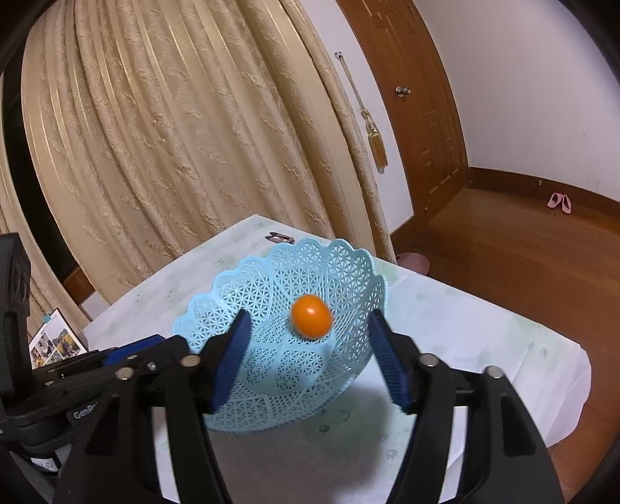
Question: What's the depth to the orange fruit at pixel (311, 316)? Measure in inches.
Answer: 7.8 inches

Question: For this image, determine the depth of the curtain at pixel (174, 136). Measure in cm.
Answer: 58.1 centimeters

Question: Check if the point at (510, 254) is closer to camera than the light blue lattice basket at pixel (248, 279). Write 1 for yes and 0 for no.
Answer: 0

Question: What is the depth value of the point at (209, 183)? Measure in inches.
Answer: 30.4 inches

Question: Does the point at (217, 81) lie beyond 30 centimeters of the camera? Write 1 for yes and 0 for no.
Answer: 1

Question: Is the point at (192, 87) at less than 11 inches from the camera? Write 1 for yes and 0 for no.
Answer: 0

